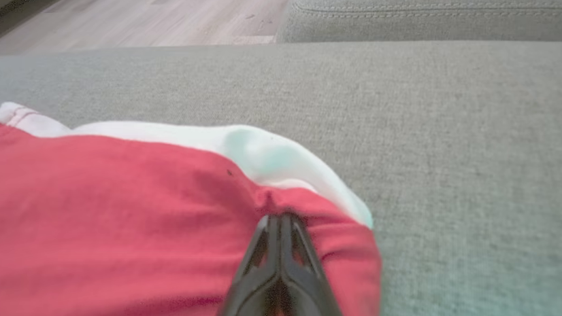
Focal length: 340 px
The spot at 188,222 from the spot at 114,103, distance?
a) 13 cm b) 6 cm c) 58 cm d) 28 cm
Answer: a
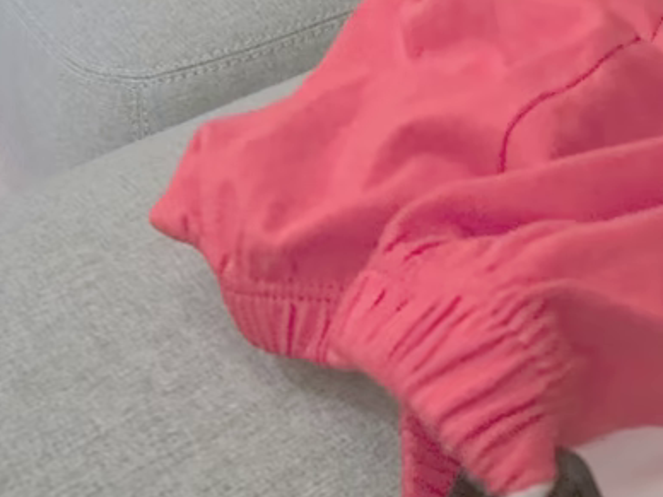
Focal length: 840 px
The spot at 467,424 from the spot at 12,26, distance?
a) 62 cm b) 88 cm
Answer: a
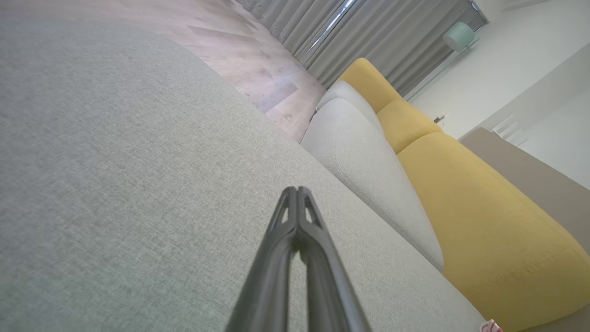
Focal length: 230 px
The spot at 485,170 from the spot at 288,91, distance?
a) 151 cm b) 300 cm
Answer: a
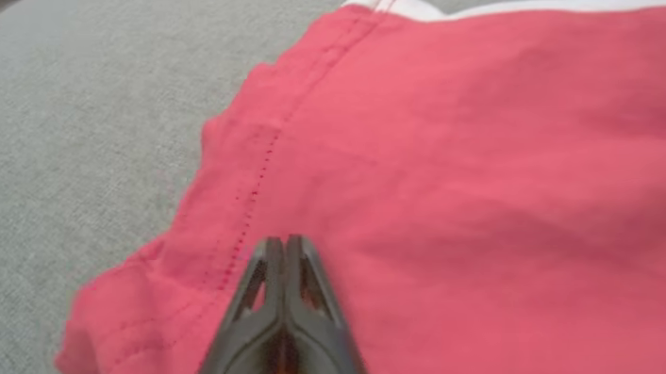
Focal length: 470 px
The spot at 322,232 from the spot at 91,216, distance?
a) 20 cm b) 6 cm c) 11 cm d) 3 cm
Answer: c
